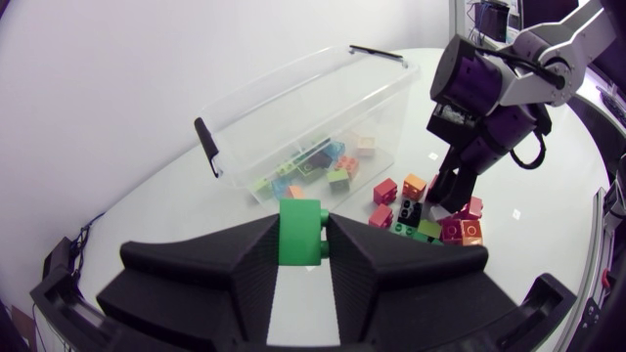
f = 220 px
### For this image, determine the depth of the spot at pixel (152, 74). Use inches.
16.6 inches or so.

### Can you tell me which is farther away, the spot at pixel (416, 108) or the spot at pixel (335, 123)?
The spot at pixel (416, 108) is further.

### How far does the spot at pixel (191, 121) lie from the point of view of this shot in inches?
About 21.5 inches from the camera.

